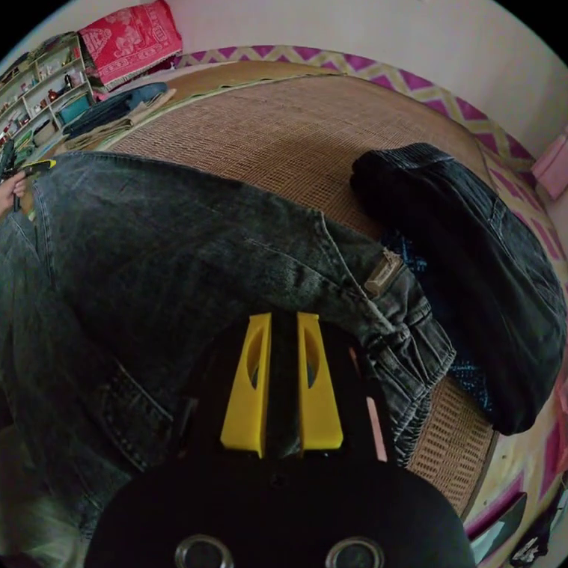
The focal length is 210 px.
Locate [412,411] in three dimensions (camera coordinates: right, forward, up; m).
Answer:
(0.133, 0.166, -0.125)

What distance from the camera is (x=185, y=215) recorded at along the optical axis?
0.292m

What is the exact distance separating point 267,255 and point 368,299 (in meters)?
0.119

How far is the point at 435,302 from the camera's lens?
216 mm

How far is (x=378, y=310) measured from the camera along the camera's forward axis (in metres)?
0.197

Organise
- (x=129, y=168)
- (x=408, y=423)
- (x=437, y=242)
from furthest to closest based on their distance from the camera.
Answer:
(x=129, y=168), (x=437, y=242), (x=408, y=423)

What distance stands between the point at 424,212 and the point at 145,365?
0.387 meters

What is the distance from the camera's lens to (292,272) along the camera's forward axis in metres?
0.226

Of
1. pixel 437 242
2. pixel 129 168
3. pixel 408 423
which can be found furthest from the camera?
pixel 129 168

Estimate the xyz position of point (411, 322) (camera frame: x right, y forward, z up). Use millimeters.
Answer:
(135, 198, -37)

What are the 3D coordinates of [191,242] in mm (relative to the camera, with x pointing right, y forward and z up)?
(-118, 258, 55)

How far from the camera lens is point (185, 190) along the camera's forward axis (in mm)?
319

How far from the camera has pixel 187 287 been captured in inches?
8.97

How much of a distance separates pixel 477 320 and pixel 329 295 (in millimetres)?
189

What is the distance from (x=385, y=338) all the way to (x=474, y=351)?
5.47 inches

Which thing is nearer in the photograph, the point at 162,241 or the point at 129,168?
the point at 162,241

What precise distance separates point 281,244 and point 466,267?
232 millimetres

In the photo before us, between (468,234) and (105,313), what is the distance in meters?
0.470

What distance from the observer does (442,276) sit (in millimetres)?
218

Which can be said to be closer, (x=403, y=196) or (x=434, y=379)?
(x=434, y=379)

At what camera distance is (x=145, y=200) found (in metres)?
0.313

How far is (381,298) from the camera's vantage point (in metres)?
0.206
